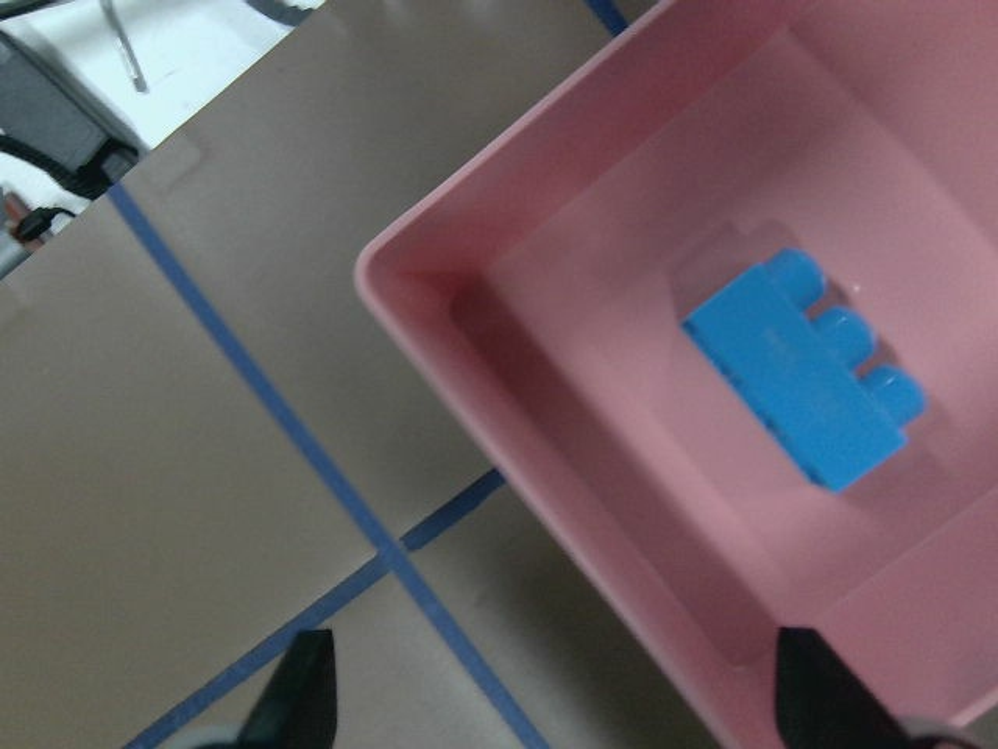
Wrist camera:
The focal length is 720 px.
How wide is the glossy light-blue studded brick, so I know how far to open the claw in metres? Just the number.
Answer: 0.06
Estimate the distance from the camera to the glossy light-blue studded brick. Measure in metres. Just the number.
Answer: 0.30
Roughly how long would you say the glossy light-blue studded brick is in metres? Just the number.
Answer: 0.09
